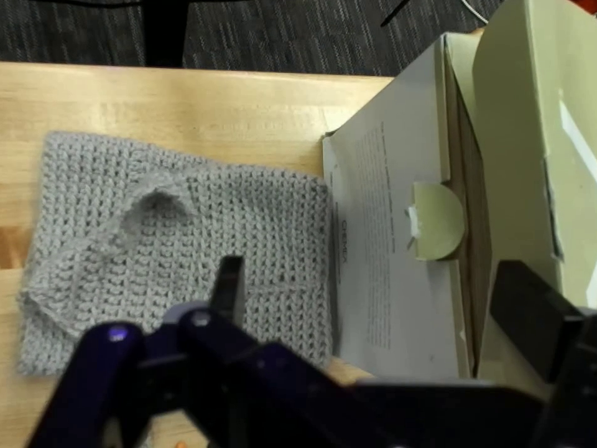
Q1. Pixel column 423, row 281 or the box at column 386, row 236: which one is farther away from the camera? Answer in JSON.
A1. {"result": "box at column 386, row 236"}

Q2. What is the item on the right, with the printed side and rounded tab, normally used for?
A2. Holding or packaging things

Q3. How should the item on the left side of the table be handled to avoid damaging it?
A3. Grip a fold gently and avoid snagging the yarn

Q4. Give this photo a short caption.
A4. Knitted gray cloth beside an open box on a wooden table

Q5. camera to the cloth at column 180, row 249 distance pls
In millimeters, please. No need to be exact. Answer in JSON.
A5. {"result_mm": 280}

